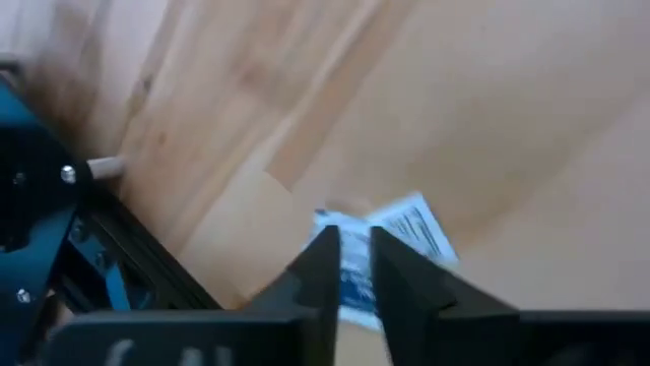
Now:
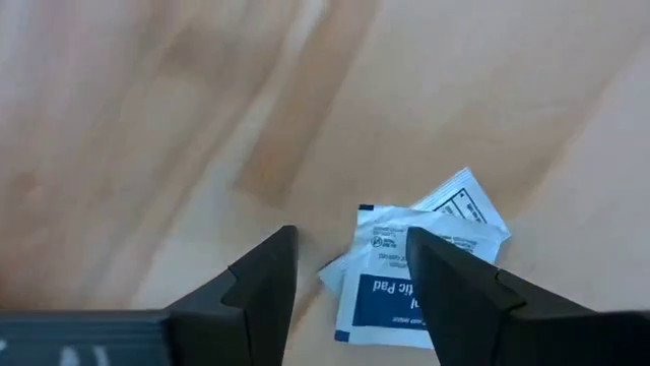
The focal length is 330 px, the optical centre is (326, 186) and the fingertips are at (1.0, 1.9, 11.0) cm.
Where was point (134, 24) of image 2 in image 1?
[230, 58]
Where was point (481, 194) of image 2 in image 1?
[432, 218]
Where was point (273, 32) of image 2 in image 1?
[303, 74]
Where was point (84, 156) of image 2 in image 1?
[191, 129]
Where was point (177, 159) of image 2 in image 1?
[236, 143]
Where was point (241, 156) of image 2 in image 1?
[271, 151]
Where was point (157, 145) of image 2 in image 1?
[227, 132]
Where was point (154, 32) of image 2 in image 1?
[239, 63]
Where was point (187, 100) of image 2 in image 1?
[248, 108]
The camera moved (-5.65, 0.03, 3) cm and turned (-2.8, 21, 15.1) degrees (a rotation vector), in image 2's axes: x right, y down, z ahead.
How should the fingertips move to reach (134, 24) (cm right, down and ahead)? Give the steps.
Match in image 1: (230, 58)
Lens distortion: small
With the camera's turn undone = (230, 58) rotated by (2.8, -21, -15.1) degrees = (28, 63)
Disparity in x = 28 - 134 = -106 px
Pixels from centre = 28 - 326 = -298 px
Depth = (focal length * move right - pixels from centre * move ahead) / disparity = (330 * (-5.65) - (-298) * 3) / (-106) = (-1864.5 - (-894)) / (-106) = -970.5 / (-106) = 9.2 cm
Right of the camera = (x - centre x) * depth / focal length = (134 - 326) * 9.2 / 330 = -5.4 cm
Down from the camera = (y - centre y) * depth / focal length = (24 - 186) * 9.2 / 330 = -4.5 cm
From the fingertips = (right, down, depth) - fingertips = (-5.4, -4.5, 9.2) - (1.0, 1.9, 11.0) = (-6.4, -6.4, -1.8) cm
Would the fingertips close on that exact spot? no
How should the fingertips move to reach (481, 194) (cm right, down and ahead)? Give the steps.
Match in image 1: (432, 218)
Lens distortion: small
With the camera's turn undone = (432, 218) rotated by (2.8, -21, -15.1) degrees = (311, 189)
Disparity in x = 311 - 481 = -170 px
Pixels from centre = 311 - 326 = -15 px
Depth = (focal length * move right - pixels from centre * move ahead) / disparity = (330 * (-5.65) - (-15) * 3) / (-170) = (-1864.5 - (-45)) / (-170) = -1819.5 / (-170) = 10.7 cm
Right of the camera = (x - centre x) * depth / focal length = (481 - 326) * 10.7 / 330 = 5.0 cm
Down from the camera = (y - centre y) * depth / focal length = (194 - 186) * 10.7 / 330 = 0.3 cm
From the fingertips = (right, down, depth) - fingertips = (5.0, 0.3, 10.7) - (1.0, 1.9, 11.0) = (4.0, -1.6, -0.3) cm
Would the fingertips close on that exact spot? maybe
